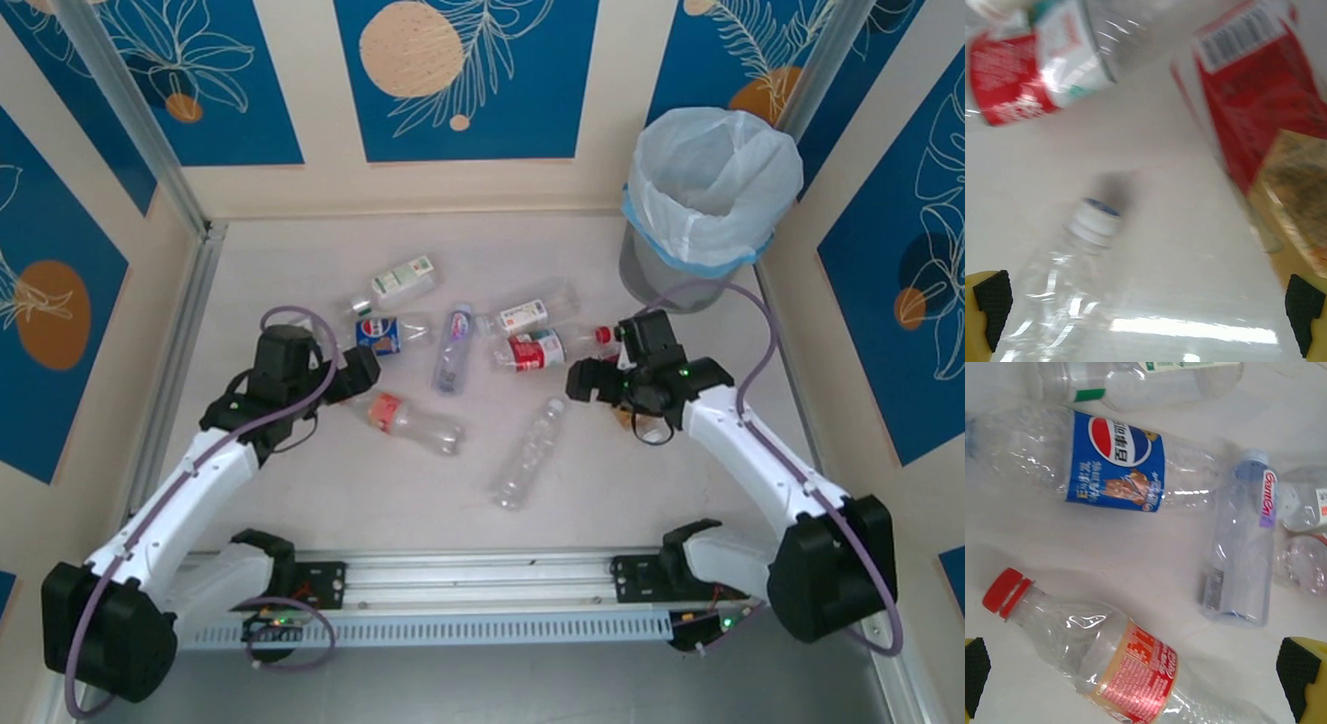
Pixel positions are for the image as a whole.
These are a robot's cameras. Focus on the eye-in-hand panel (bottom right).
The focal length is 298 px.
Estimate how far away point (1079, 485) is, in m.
0.22
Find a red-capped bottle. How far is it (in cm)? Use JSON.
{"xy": [1095, 652], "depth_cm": 18.2}
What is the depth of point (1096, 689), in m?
0.17
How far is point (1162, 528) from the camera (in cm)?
28.4
